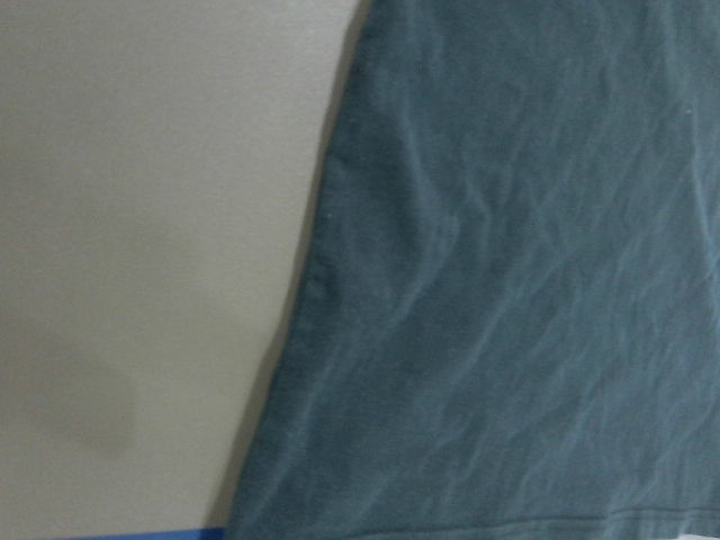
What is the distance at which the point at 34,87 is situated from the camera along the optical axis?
13.1cm

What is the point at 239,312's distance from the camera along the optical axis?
17.1 centimetres

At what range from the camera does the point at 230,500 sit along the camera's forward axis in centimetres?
17.9

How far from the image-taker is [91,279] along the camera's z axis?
0.476ft

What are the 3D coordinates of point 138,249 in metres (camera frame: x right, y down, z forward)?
(-0.064, -0.007, 0.151)

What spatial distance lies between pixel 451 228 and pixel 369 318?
5.3 centimetres

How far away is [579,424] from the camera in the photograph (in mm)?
295

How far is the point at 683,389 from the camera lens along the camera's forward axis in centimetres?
36.2

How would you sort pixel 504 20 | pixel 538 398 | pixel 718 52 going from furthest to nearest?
pixel 718 52 > pixel 538 398 > pixel 504 20

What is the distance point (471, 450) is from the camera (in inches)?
9.61

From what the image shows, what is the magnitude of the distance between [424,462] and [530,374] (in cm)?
7.4

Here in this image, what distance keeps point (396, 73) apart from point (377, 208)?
0.160ft

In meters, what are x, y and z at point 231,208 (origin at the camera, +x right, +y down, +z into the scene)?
(-0.041, -0.020, 0.164)

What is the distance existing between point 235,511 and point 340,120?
0.138 metres

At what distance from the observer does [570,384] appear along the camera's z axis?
0.929 ft

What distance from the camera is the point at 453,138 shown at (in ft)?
0.687

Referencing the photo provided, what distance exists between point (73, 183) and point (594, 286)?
0.821ft

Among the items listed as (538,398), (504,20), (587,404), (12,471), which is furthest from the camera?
(587,404)

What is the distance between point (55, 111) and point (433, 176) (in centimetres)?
12.8

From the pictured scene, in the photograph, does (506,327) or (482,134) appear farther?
(506,327)

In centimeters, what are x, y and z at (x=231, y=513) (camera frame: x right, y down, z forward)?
(-4.4, 8.2, 17.8)

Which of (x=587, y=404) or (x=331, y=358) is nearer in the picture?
(x=331, y=358)

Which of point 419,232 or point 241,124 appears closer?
point 241,124
